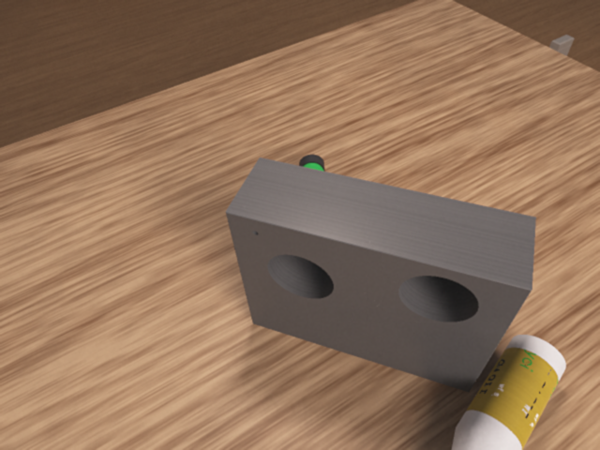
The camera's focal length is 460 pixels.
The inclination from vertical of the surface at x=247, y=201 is 90 deg.
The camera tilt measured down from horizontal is 49 deg.
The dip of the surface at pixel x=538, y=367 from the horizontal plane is 10 deg.
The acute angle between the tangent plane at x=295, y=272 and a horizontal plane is 27 deg.
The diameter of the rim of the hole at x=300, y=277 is 5.3 centimeters.
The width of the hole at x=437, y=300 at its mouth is 5.1 centimeters.
